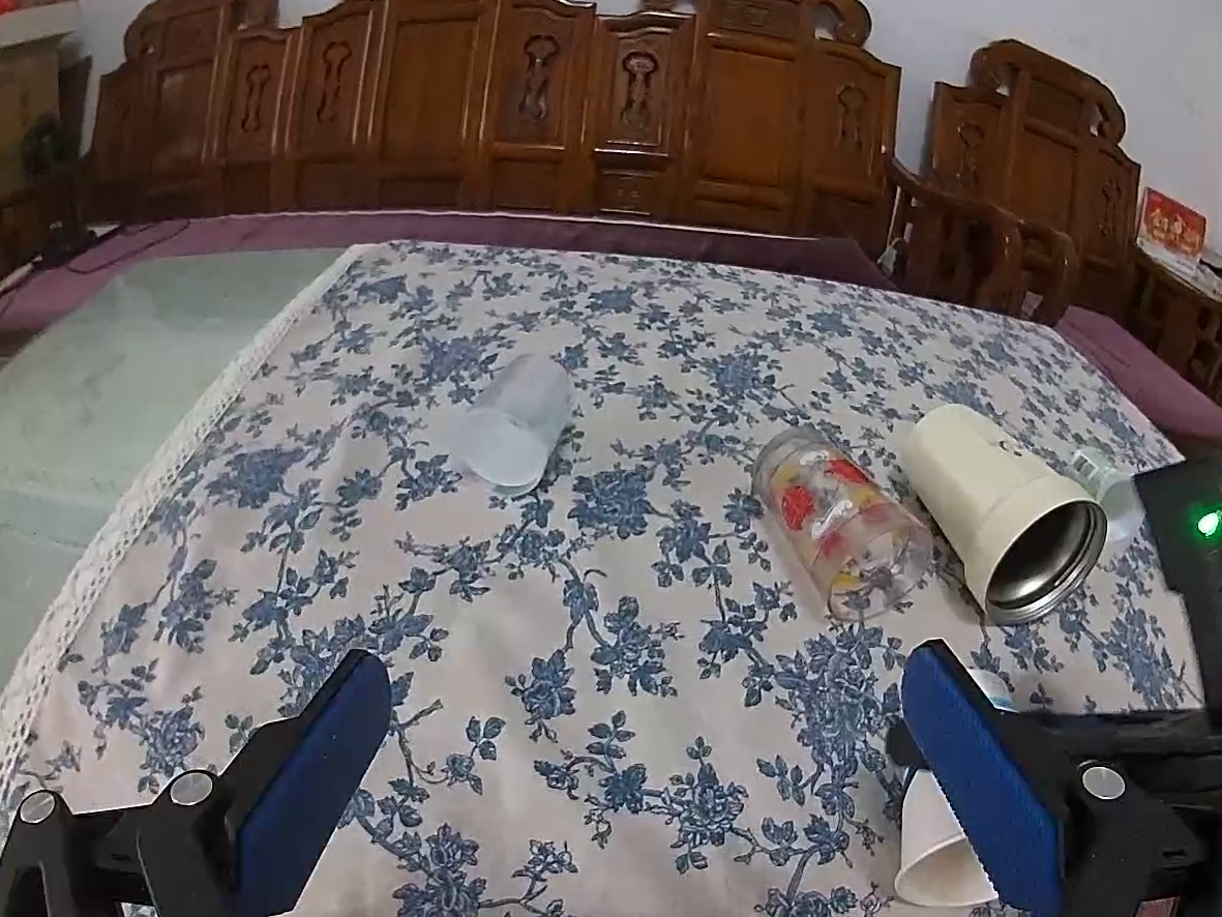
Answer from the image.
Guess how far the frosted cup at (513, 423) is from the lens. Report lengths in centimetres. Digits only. 35
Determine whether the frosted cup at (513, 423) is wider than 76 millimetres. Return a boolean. False
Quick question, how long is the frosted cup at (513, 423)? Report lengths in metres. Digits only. 0.09
